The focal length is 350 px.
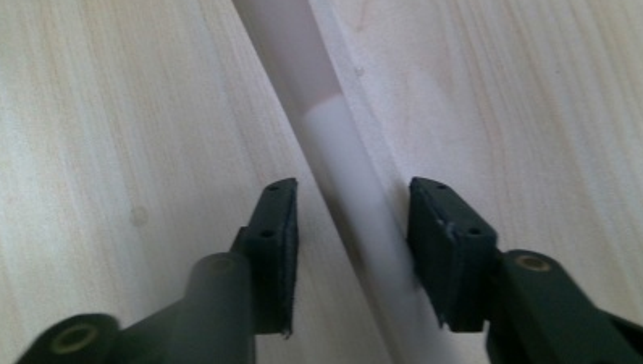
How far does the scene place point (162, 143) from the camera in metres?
0.114

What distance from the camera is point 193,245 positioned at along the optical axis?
0.364 feet

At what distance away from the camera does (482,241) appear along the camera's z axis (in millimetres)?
69

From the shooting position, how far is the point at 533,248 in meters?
0.114

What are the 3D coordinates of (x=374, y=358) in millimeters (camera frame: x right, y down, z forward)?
(16, 55, 109)

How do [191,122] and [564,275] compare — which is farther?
[191,122]

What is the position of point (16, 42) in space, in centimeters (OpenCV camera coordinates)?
(-10.0, -4.6, 11.6)

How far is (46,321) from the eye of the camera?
108mm

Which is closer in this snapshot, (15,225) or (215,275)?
(215,275)

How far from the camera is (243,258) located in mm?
68

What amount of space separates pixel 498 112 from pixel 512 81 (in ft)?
0.040

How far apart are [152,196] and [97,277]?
30 millimetres

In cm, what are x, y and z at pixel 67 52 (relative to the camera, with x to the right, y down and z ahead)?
(-8.4, -4.3, 11.6)

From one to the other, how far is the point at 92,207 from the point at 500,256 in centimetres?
11.6

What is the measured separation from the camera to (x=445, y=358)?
0.307 ft

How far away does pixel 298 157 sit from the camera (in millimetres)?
114

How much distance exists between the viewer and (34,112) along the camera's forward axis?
0.114 metres

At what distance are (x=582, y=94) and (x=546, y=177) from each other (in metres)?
0.032

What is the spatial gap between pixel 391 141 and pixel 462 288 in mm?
57

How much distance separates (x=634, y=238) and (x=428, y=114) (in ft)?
0.260
